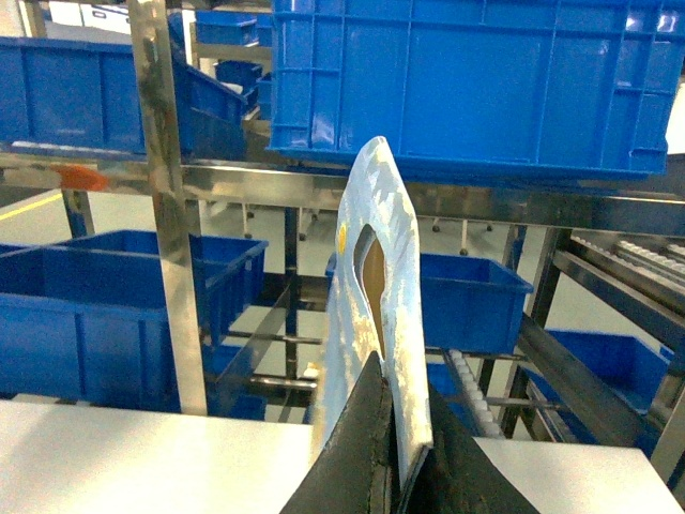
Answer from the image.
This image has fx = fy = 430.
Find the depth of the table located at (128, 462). about 0.519 m
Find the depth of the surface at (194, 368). about 0.556 m
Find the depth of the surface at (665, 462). about 0.587 m
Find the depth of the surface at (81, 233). about 1.283 m
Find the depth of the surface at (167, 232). about 0.482 m
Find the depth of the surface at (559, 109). about 0.417 m
